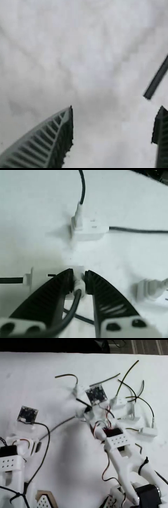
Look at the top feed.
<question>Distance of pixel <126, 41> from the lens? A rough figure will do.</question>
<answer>14 cm.</answer>
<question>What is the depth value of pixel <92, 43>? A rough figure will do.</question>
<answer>14 cm.</answer>
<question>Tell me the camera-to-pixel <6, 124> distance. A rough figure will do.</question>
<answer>15 cm.</answer>
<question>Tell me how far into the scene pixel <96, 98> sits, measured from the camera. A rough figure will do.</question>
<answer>14 cm.</answer>
